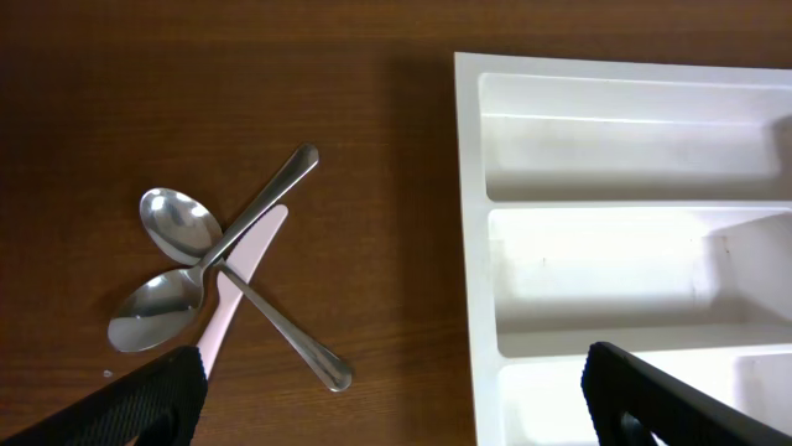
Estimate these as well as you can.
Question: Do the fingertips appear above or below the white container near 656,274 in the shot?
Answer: In the shot, the fingertips are below the white container near 656,274.

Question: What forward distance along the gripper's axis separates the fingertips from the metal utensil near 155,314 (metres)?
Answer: The remaining forward travel before the fingers are even with the metal utensil near 155,314 is 0.140m.

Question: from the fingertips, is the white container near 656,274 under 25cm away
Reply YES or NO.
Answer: NO.

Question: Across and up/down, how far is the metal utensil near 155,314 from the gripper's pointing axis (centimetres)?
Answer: The sideways and vertical offset from the gripper's axis to the metal utensil near 155,314 is 16.0cm left and 9.7cm down.

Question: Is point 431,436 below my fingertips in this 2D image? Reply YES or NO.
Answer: YES.

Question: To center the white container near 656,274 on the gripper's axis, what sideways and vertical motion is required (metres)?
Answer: The sideways and vertical offset from the gripper's axis to the white container near 656,274 is 0.212m right and 0.108m down.

